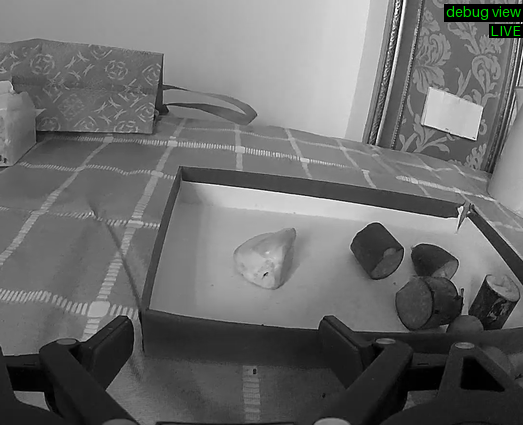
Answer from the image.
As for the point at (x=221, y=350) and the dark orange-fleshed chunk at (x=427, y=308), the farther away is the dark orange-fleshed chunk at (x=427, y=308).
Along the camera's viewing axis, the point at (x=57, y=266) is 22 centimetres out.
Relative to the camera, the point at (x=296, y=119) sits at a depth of 80 centimetres.
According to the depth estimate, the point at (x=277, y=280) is 23 centimetres from the camera.
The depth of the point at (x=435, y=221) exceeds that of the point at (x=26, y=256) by 15 centimetres.
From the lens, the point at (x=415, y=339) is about 17 centimetres away.
